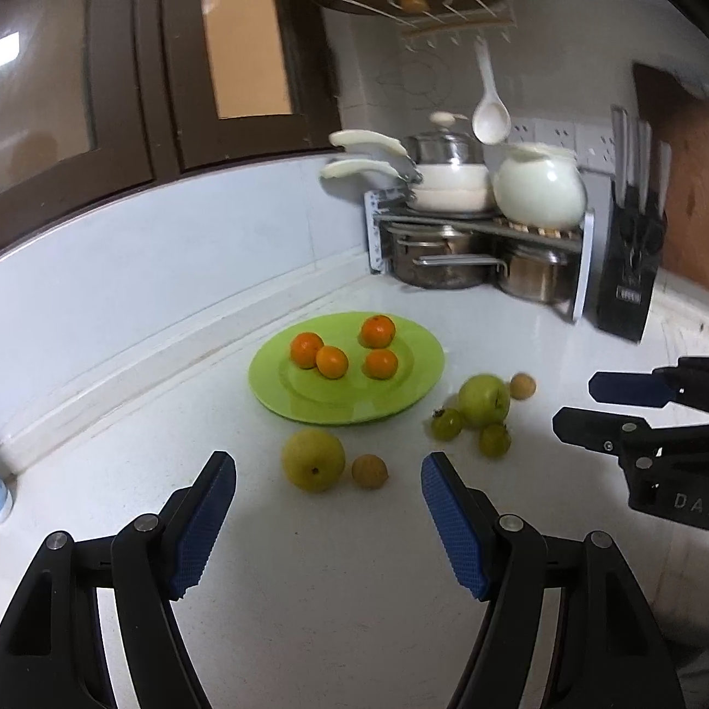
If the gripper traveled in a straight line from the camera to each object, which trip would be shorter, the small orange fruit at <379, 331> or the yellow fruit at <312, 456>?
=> the yellow fruit
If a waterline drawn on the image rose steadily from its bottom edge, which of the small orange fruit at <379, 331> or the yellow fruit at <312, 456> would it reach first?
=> the yellow fruit
